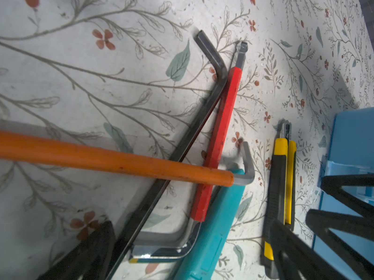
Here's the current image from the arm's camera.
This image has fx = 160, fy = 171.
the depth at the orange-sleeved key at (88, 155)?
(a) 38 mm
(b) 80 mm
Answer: (b) 80 mm
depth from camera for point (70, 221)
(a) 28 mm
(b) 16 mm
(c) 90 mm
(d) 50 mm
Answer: (c) 90 mm
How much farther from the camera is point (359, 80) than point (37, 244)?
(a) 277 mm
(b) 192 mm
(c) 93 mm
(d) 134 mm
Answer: (a) 277 mm
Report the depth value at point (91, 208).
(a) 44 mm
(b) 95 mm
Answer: (b) 95 mm
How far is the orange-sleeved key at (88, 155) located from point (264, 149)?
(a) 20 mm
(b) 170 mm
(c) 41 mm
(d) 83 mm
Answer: (b) 170 mm
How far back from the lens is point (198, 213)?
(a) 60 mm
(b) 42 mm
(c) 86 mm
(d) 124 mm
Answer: (d) 124 mm
